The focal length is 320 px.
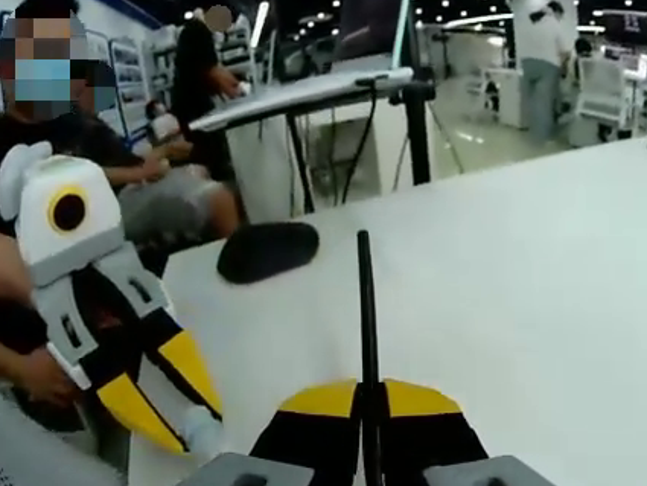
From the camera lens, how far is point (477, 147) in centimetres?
284.2

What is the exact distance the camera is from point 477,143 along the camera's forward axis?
114.23 inches

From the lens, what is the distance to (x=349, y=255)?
0.977 feet

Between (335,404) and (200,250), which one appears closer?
(335,404)

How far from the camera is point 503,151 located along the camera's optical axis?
2608mm

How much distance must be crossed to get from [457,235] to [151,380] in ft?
0.96

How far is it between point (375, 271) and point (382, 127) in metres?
1.53

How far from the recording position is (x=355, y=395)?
0.308 ft

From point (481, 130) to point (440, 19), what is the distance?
8.997 feet

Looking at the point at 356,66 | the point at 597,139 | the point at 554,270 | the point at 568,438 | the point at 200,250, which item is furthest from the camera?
the point at 597,139

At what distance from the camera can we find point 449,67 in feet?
15.13

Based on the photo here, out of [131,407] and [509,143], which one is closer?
[131,407]

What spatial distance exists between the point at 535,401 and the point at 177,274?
33.4 cm

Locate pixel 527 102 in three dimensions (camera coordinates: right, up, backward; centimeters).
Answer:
(209.3, 144.5, -262.6)

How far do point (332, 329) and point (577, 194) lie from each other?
0.35m

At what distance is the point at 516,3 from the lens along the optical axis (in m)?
3.56

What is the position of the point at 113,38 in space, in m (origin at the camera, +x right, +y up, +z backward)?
(-2.300, 2.067, -2.351)

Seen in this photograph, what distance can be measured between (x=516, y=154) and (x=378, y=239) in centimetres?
290.5

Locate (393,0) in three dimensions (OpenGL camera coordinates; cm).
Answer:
(7.9, 29.6, -30.7)

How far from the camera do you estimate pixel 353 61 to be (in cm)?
45.2

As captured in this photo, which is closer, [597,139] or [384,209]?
[384,209]

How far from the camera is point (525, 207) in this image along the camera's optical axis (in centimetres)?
30.7

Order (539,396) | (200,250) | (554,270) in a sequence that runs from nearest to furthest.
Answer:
(539,396) < (554,270) < (200,250)
